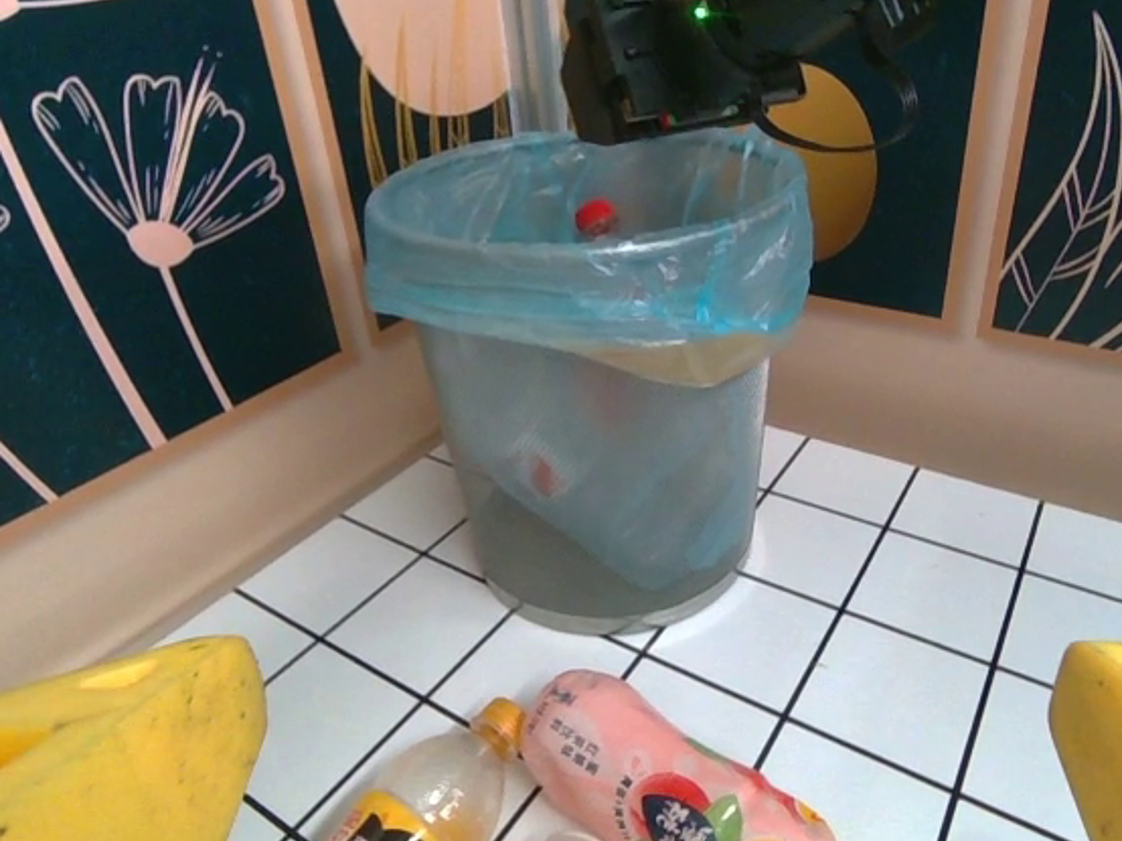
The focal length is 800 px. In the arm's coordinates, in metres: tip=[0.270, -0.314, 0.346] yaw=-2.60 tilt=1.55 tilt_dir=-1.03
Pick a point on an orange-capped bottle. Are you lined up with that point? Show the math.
Orange-capped bottle: pixel (416, 819)
Spot straight below the gripper: below the picture
Offset right in the picture ≈ -0.121 m
Offset up in the picture ≈ 0.168 m
Picture right, in the arm's axes = (cos(yaw), sin(yaw)) = (cos(-2.60), sin(-2.60)) = (-0.857, -0.516)
Picture up, in the arm's axes = (-sin(yaw), cos(yaw)) = (0.516, -0.857)
Move = offset right × picture right + offset up × picture up = -0.121 × (-0.857, -0.516) + 0.168 × (0.516, -0.857) = (0.190, -0.082) m
New position = tip + move = (0.270, -0.314) + (0.190, -0.082) = (0.460, -0.396) m
Distance to move = √(0.190² + (-0.082)²) = 0.207 m
Lined up (within 0.02 m)? 0.207 ≥ 0.02, so no
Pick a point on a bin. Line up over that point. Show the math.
Bin: pixel (588, 404)
Spot straight below the gripper: below the picture
Offset right in the picture ≈ -0.040 m
Offset up in the picture ≈ 0.324 m
Picture right, in the arm's axes = (cos(yaw), sin(yaw)) = (cos(-2.60), sin(-2.60)) = (-0.857, -0.516)
Picture up, in the arm's axes = (-sin(yaw), cos(yaw)) = (0.516, -0.857)
Move = offset right × picture right + offset up × picture up = -0.040 × (-0.857, -0.516) + 0.324 × (0.516, -0.857) = (0.201, -0.257) m
New position = tip + move = (0.270, -0.314) + (0.201, -0.257) = (0.471, -0.571) m
Distance to move = √(0.201² + (-0.257)²) = 0.326 m
Lined up before moving (within 0.02 m)? 0.326 ≥ 0.02, so no
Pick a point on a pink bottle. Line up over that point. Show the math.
Pink bottle: pixel (669, 779)
Spot straight below the gripper: below the picture
Offset right in the picture ≈ -0.002 m
Offset up in the picture ≈ 0.185 m
Picture right, in the arm's axes = (cos(yaw), sin(yaw)) = (cos(-2.60), sin(-2.60)) = (-0.857, -0.516)
Picture up, in the arm's axes = (-sin(yaw), cos(yaw)) = (0.516, -0.857)
Move = offset right × picture right + offset up × picture up = -0.002 × (-0.857, -0.516) + 0.185 × (0.516, -0.857) = (0.097, -0.158) m
New position = tip + move = (0.270, -0.314) + (0.097, -0.158) = (0.367, -0.472) m
Distance to move = √(0.097² + (-0.158)²) = 0.185 m
Lined up before moving (within 0.02 m)? 0.185 ≥ 0.02, so no
